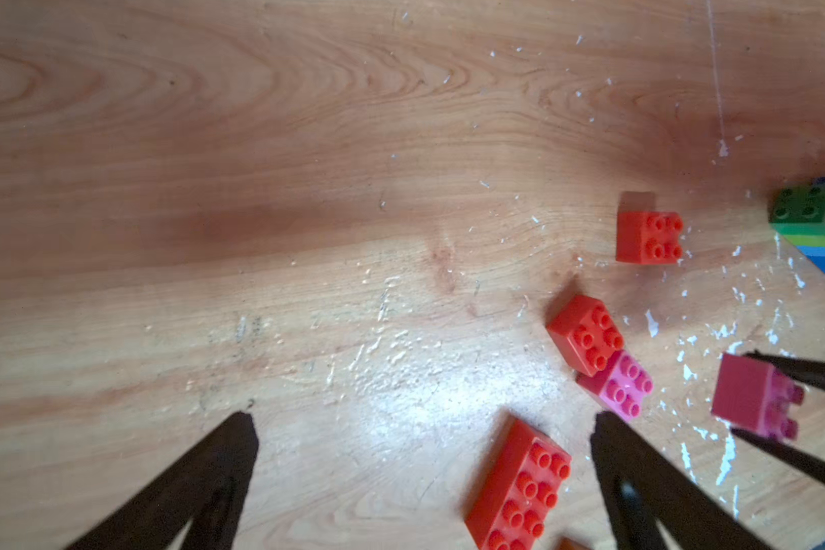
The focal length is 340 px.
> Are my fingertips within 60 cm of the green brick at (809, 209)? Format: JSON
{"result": true}
